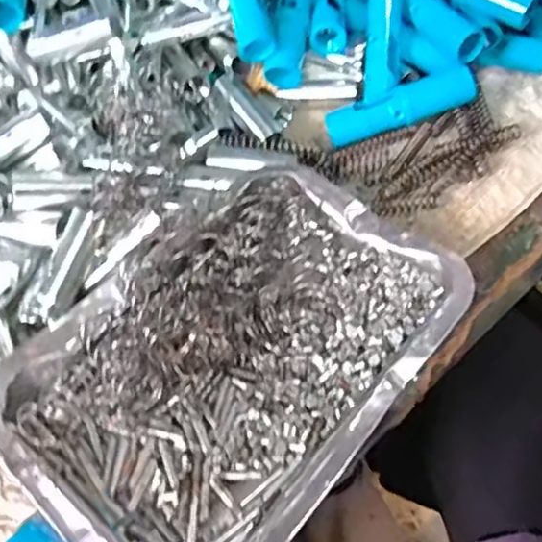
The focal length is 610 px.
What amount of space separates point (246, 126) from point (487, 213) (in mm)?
202

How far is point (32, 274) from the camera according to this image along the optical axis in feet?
1.374

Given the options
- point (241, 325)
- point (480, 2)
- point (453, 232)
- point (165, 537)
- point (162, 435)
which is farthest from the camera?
point (480, 2)

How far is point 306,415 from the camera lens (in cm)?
35.2

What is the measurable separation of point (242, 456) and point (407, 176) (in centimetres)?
23.2

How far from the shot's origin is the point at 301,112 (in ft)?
1.719

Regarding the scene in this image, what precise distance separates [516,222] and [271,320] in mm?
191

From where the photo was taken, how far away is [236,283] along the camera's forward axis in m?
0.399

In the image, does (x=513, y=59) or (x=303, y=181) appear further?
(x=513, y=59)

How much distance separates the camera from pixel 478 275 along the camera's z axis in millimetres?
405

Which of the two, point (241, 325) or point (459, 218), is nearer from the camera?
point (241, 325)

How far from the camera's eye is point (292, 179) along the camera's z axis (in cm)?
43.2

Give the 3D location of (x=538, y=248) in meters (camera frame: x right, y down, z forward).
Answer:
(0.189, -0.016, 0.418)

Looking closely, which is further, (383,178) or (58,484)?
(383,178)

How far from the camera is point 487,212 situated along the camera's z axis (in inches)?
17.16

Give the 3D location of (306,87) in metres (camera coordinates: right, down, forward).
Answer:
(0.031, -0.159, 0.517)

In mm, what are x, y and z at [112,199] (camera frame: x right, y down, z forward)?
(-102, -48, 408)

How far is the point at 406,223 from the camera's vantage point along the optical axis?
0.439 meters

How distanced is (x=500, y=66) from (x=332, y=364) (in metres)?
0.337

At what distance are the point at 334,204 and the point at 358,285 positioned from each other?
0.063 m

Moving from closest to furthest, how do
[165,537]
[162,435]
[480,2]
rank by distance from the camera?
[165,537] → [162,435] → [480,2]

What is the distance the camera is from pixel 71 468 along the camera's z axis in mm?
343

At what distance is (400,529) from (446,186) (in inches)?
22.81
